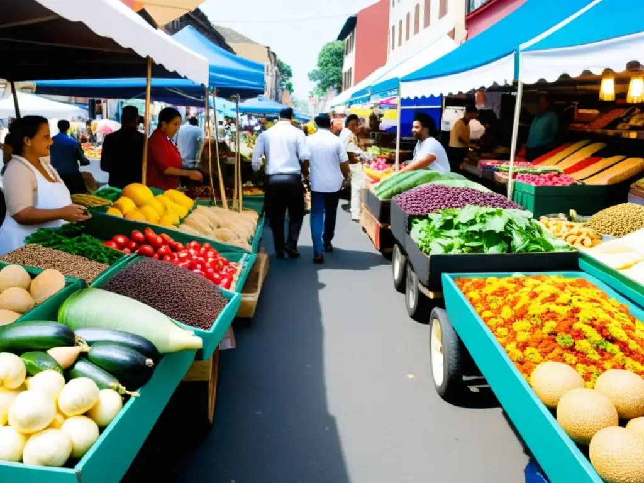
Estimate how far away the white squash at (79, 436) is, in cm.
187.4
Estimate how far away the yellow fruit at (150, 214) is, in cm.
508.2
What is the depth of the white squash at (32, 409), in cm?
184.4
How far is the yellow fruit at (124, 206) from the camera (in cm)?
505.1
